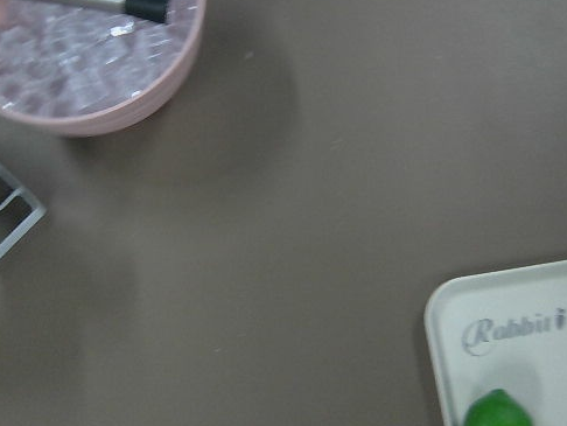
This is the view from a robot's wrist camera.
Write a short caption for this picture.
Bowl of clear cubes and white tray
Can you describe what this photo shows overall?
A mostly bare, grey-brown surface is seen from above, with a few items around its edges. At the top left is a pink bowl full of clear, ice-like cubes, with part of a silver and black object over it. At the bottom right is a white tray with lettering and a green item on it.
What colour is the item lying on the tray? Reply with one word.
Green
I need to know: is the pink ice bowl located at (x=77, y=18) over 0.3 m from the camera? Reply YES or NO.
YES.
What's the depth of pixel (x=476, y=83) in this frame? Tell me briefly.
Close to 0.498 m.
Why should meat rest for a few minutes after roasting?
Resting helps the meat keep more of its juices when it is cut.
